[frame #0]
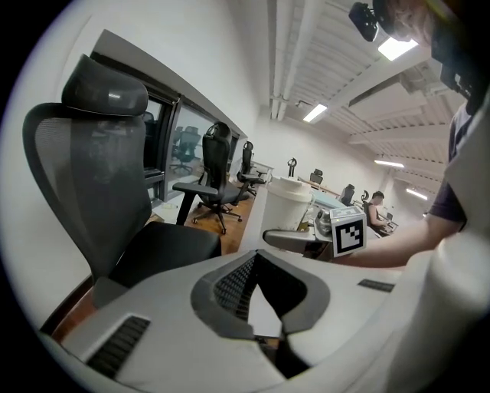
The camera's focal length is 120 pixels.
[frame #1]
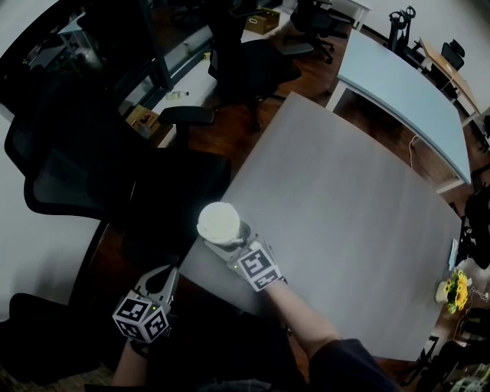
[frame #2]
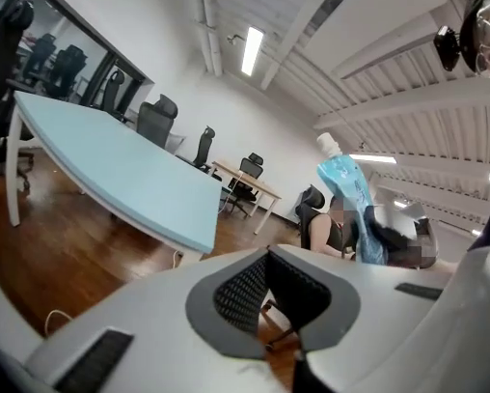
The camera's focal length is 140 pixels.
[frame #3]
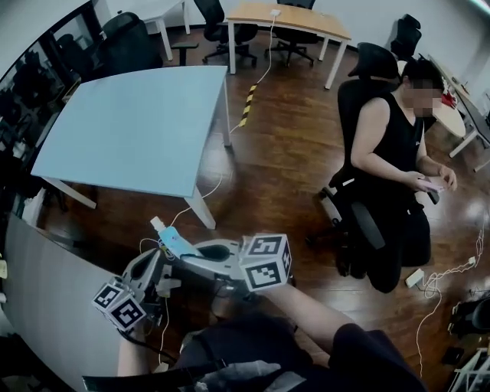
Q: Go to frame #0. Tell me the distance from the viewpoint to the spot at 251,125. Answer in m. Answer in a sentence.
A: The distance from the camera to the spot at 251,125 comes out to 3.21 metres.
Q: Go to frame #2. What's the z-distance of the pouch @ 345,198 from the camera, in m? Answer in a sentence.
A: Along the camera's viewing axis, the pouch @ 345,198 is 0.11 metres out.
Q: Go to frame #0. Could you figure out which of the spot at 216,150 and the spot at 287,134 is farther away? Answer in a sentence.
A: Of the spot at 216,150 and the spot at 287,134, the camera is farther from the spot at 287,134.
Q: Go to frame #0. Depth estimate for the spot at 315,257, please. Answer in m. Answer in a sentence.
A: The camera sees the spot at 315,257 at a depth of 0.17 metres.
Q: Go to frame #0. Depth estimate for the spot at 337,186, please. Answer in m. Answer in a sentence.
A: The distance from the camera to the spot at 337,186 comes out to 4.02 metres.
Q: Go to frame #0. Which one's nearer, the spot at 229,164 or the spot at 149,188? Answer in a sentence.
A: Between the spot at 229,164 and the spot at 149,188, the lens is nearest to the spot at 149,188.
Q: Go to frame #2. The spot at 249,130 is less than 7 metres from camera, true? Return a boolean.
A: True
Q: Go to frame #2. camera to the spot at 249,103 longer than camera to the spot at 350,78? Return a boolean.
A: True
